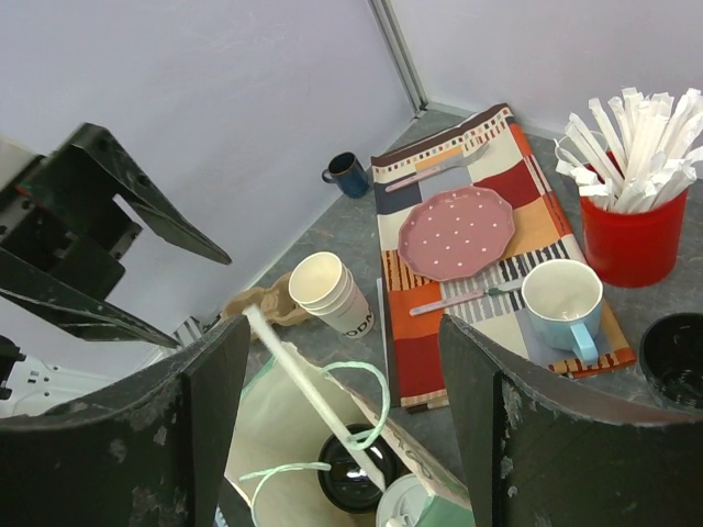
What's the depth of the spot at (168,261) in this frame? Roughly 853 mm.
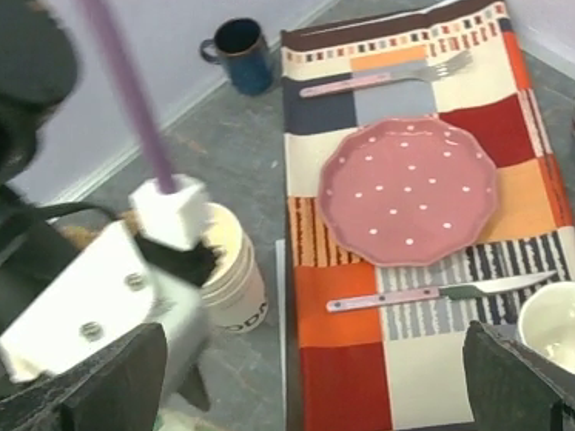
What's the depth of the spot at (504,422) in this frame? Roughly 113 mm.
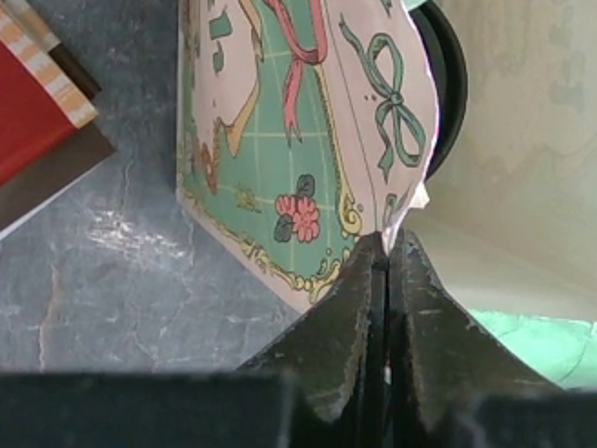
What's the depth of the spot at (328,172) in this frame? Roughly 179 mm.
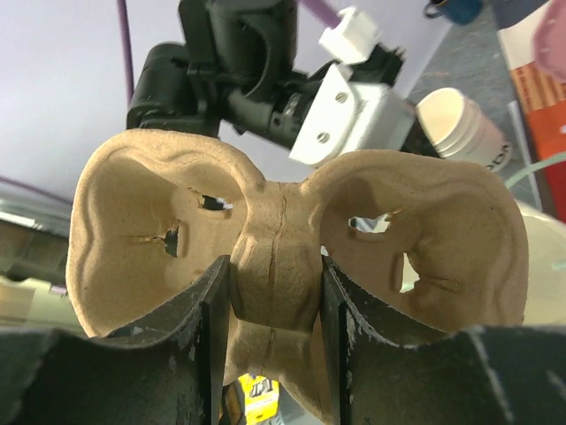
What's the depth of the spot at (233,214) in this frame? Roughly 178 mm.
